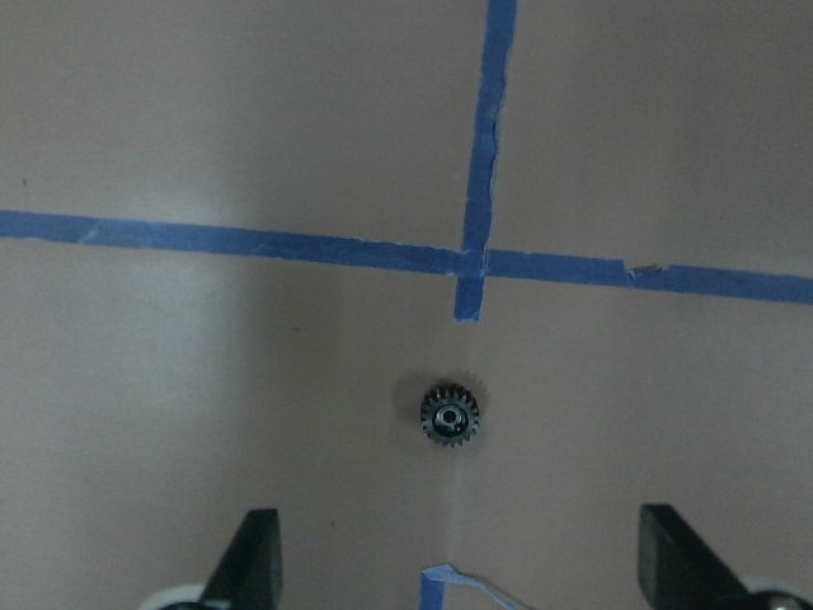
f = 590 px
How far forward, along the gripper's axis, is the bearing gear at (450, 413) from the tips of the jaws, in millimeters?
Roughly 63 mm
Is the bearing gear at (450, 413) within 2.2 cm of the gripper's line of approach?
Yes
